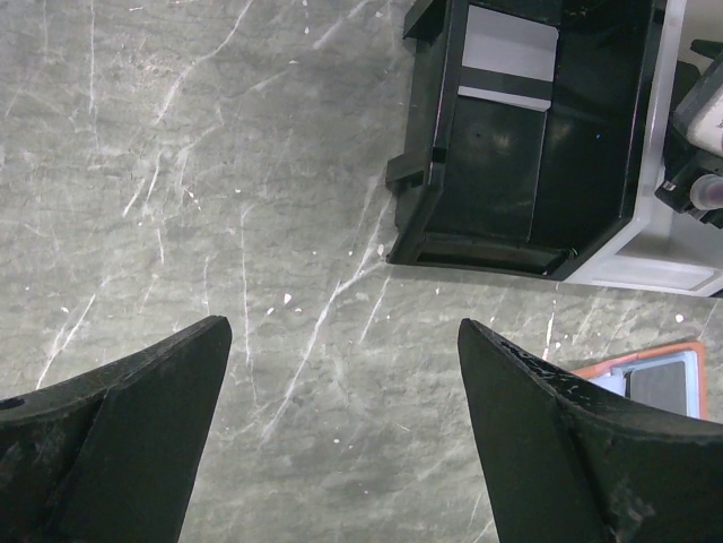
**Question:** From where this photo was taken, how far away is point <597, 447>? Report lengths in millimetres.
**Answer:** Roughly 65 millimetres from the viewpoint.

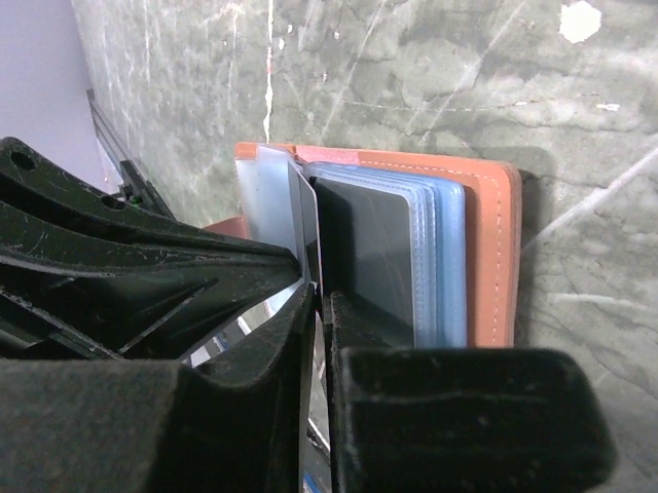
**Question:** From where this photo was taken, how far away is point <562, 63>? Report lengths in millimetres.
**Answer:** Roughly 80 millimetres from the viewpoint.

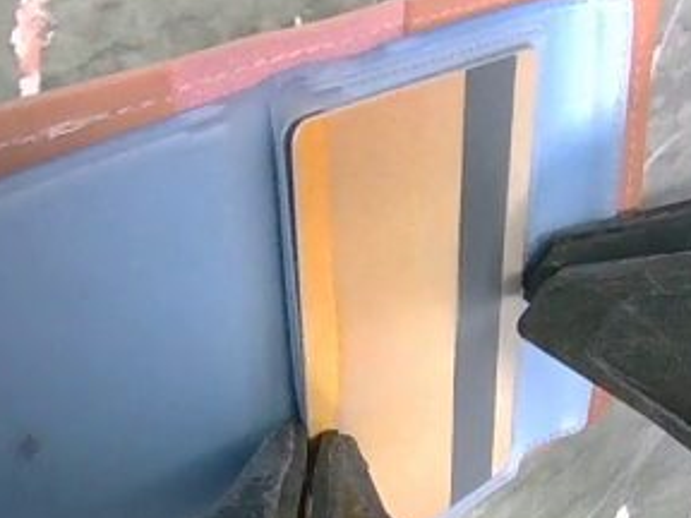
**Question:** From where this photo was taken, how far away is point <593, 456>? Report lengths in millimetres.
**Answer:** Roughly 233 millimetres from the viewpoint.

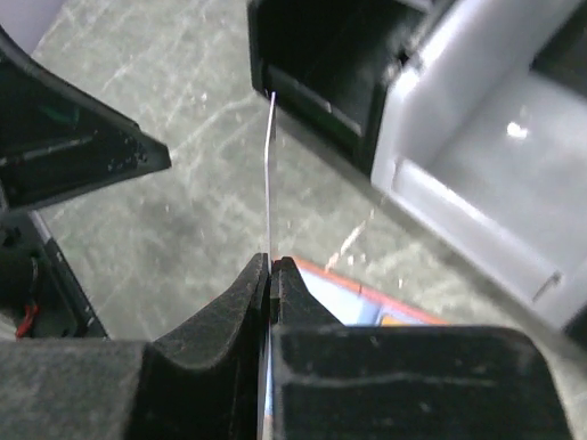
**Question:** From where this photo was taken, how far away is point <164, 222>? Report lengths in millimetres.
**Answer:** Roughly 381 millimetres from the viewpoint.

